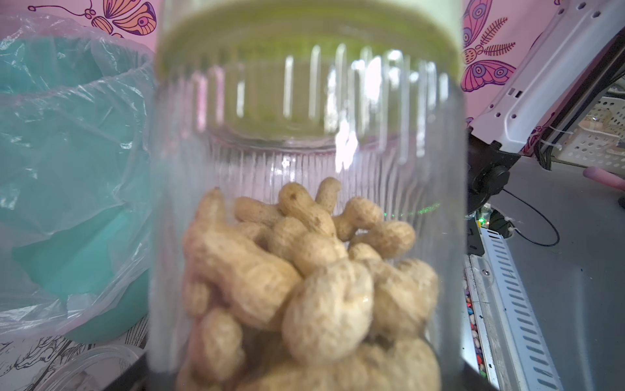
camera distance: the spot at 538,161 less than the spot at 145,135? No.
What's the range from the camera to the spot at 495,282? About 34.8 cm.
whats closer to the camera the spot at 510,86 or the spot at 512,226 The spot at 510,86.
